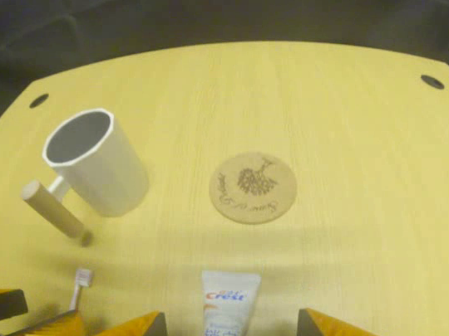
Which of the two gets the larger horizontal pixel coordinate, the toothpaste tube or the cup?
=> the toothpaste tube
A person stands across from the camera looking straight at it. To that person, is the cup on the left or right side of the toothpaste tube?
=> right
